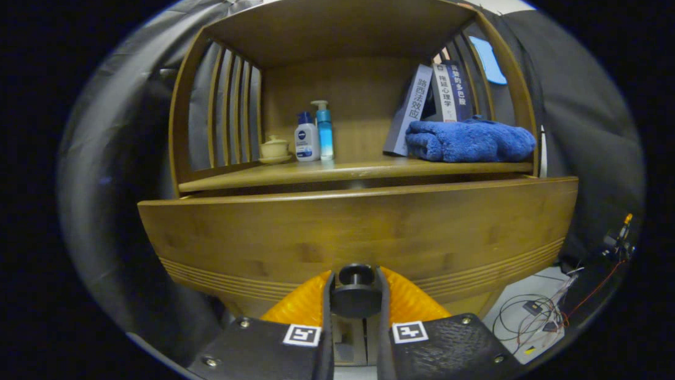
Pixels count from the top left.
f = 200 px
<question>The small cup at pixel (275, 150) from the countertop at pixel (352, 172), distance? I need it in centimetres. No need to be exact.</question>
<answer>32 cm</answer>
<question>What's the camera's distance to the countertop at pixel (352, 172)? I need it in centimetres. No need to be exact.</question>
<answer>21 cm</answer>
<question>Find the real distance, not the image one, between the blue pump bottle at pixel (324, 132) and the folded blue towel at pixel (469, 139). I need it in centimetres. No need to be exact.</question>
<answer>36 cm</answer>
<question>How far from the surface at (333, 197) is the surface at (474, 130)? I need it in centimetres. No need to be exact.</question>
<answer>20 cm</answer>
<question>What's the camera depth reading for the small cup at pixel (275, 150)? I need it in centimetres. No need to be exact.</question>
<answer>47 cm</answer>
